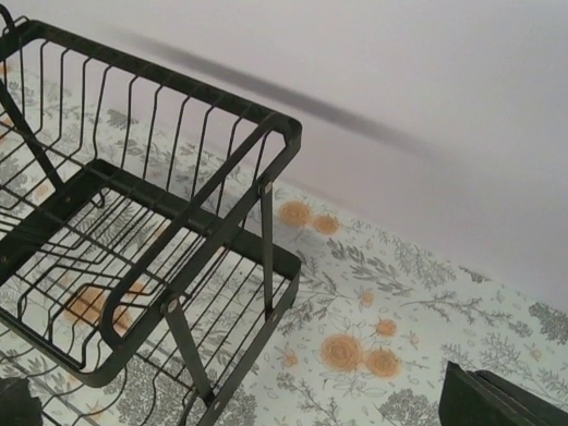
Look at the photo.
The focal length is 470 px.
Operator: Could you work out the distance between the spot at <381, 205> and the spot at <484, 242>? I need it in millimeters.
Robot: 111 millimeters
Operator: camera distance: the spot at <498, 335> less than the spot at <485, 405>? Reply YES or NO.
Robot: NO
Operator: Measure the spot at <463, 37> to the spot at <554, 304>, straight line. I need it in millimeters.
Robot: 303 millimeters
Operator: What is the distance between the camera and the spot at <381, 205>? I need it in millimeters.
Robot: 534 millimeters
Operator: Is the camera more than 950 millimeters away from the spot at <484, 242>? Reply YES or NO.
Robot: NO
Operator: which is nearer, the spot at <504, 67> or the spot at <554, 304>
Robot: The spot at <504, 67>
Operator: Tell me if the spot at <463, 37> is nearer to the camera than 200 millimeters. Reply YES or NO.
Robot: NO
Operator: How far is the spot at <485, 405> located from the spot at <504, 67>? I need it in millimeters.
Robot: 329 millimeters
